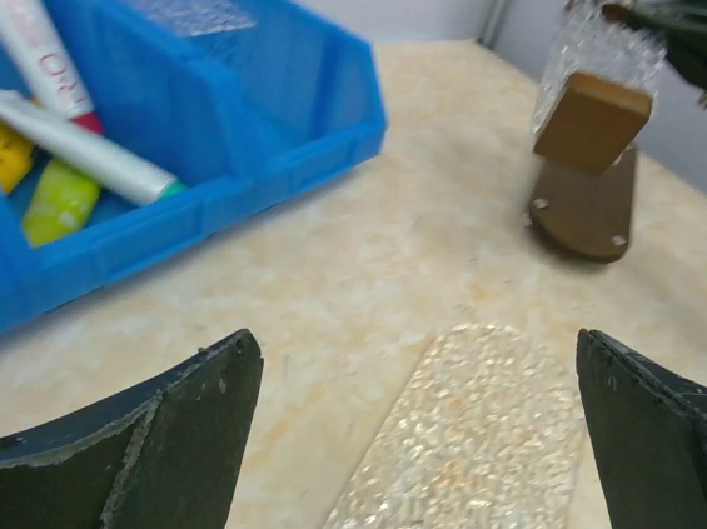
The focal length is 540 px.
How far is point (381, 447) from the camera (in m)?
0.31
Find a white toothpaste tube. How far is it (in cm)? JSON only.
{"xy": [35, 36], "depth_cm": 37.5}
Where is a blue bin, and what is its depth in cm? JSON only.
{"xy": [244, 105], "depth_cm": 35.3}
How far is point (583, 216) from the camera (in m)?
0.51
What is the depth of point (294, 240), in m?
0.41
